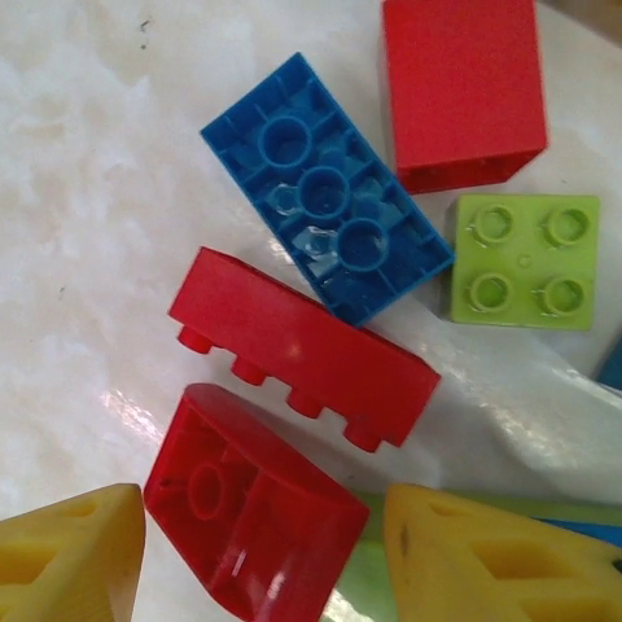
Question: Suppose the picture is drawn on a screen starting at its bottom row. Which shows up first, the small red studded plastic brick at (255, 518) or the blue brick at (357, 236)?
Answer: the small red studded plastic brick

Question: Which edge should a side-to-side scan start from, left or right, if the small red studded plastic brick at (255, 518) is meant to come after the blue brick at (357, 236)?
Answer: right

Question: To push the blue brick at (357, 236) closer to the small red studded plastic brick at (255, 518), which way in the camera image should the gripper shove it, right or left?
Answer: left

